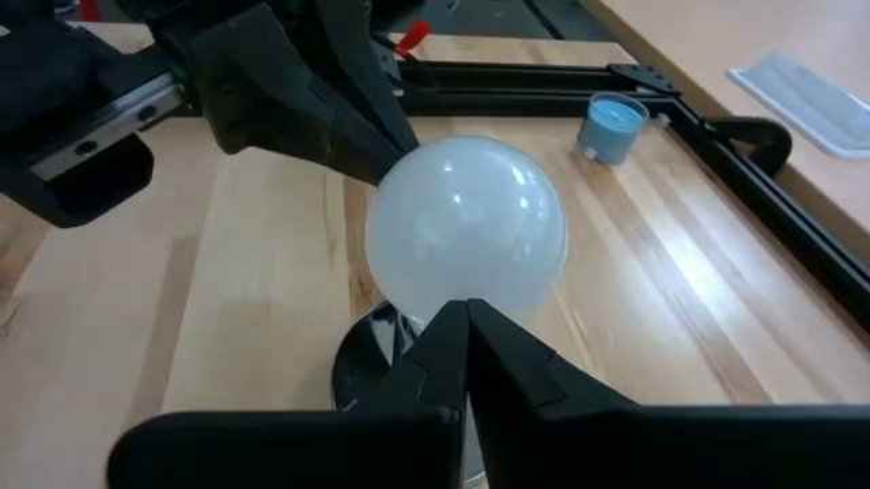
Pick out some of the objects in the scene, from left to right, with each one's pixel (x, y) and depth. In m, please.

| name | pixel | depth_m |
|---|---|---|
| black metal rail | [461, 88] | 0.419 |
| blue plastic cup | [615, 121] | 0.375 |
| black clamp | [771, 144] | 0.400 |
| clear plastic tray | [832, 118] | 0.450 |

